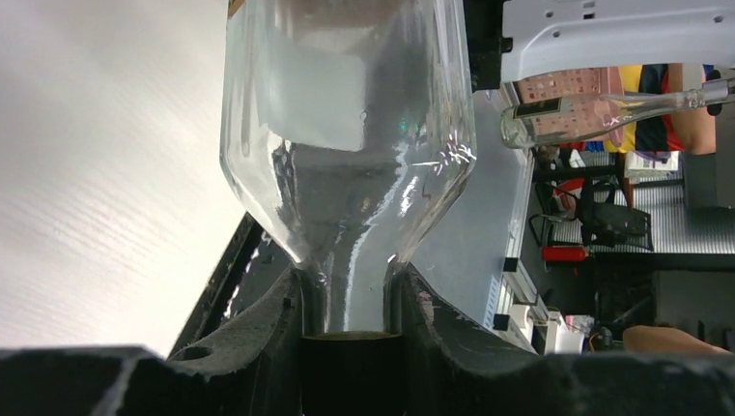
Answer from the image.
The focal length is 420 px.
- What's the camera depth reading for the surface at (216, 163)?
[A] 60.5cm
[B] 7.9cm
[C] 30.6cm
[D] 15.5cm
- [C]
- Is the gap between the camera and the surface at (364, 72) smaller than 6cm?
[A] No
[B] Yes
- [A]
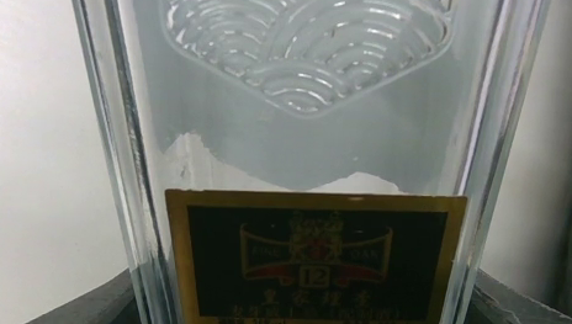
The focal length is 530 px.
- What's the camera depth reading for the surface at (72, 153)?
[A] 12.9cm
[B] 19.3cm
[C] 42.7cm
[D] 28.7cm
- [D]
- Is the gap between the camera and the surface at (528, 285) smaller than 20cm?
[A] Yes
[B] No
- [B]
